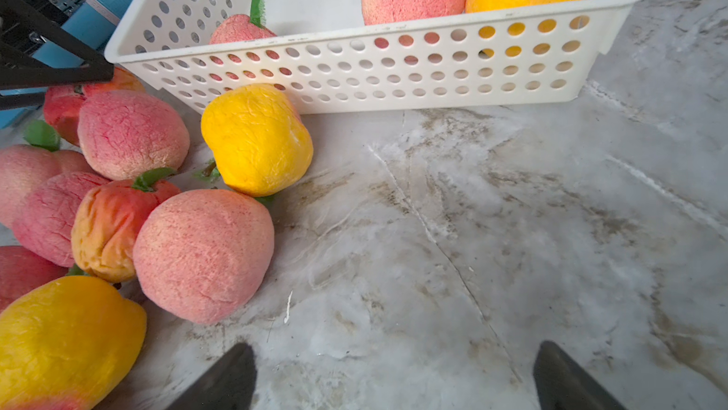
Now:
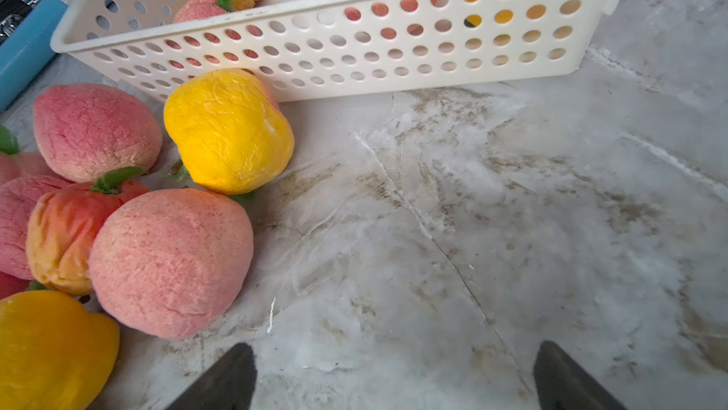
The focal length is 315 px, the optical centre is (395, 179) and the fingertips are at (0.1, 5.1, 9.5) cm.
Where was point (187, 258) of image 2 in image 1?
[221, 250]
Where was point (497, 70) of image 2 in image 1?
[505, 95]
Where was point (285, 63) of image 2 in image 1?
[315, 80]
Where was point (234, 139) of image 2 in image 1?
[264, 147]
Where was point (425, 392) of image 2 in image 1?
[427, 379]
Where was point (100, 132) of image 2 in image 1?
[139, 135]
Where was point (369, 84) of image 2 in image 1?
[389, 101]
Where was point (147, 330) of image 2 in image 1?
[181, 314]
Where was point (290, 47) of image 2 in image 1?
[321, 68]
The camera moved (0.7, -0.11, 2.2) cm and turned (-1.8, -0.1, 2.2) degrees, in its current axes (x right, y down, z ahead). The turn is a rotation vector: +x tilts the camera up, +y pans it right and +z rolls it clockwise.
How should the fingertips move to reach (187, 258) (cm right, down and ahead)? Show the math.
Match in image 1: (221, 250)
Lens distortion: small
Without the rotation = (221, 250) rotated by (1.8, 0.1, -2.2) degrees = (226, 246)
Shift in x = 226 - 187 = 39 px
Pixels from centre = 226 - 395 = -169 px
Depth = (focal length × move right - pixels from centre × move ahead) / shift = (315 × 0.7 - (-169) × 2.2) / 39 = (220.5 - (-371.8)) / 39 = 592.3 / 39 = 15.2 cm
Right of the camera ≈ -10.0 cm
Down from the camera ≈ 3.5 cm
From the fingertips = (right, down, depth) - fingertips = (-10.0, 3.5, 15.2) - (0.1, 5.1, 9.5) = (-10.1, -1.6, 5.7) cm
Between the fingers? no
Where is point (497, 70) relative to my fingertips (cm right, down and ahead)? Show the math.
Match in image 1: (505, 95)
Lens distortion: small
Without the rotation = (505, 95) rotated by (1.8, 0.1, -2.2) degrees = (503, 80)
Shift in y = 80 - 70 = 10 px
Pixels from centre = 80 - 179 = -99 px
Depth = (focal length × move down - pixels from centre × move ahead) / shift = (315 × (-0.11) - (-99) × 2.2) / 10 = (-34.65 - (-217.8)) / 10 = 183.15 / 10 = 18.3 cm
Right of the camera ≈ 6.0 cm
Down from the camera ≈ -5.9 cm
From the fingertips = (right, down, depth) - fingertips = (6.0, -5.9, 18.3) - (0.1, 5.1, 9.5) = (5.9, -11.0, 8.8) cm
Between the fingers? no
